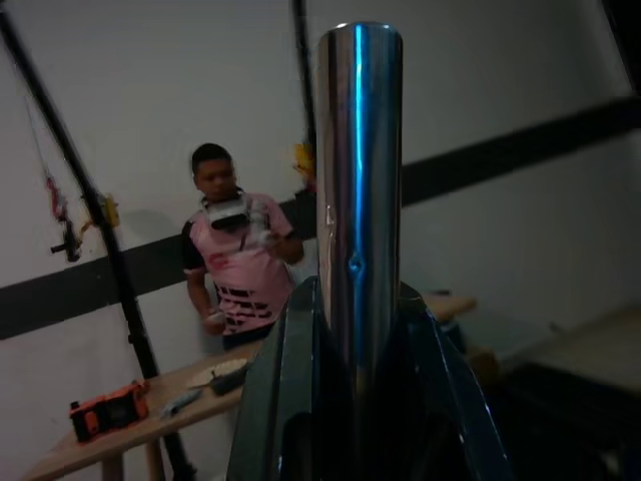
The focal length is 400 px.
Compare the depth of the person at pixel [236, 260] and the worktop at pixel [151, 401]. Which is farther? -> The person.
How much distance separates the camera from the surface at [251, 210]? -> Approx. 1.472 m.
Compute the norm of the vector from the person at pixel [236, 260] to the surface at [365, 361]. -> Approx. 1.399 m.
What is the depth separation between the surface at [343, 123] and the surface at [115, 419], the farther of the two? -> Approx. 0.863 m.
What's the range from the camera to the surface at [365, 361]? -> Approx. 0.075 m.
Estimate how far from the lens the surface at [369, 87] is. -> Approx. 0.074 m.
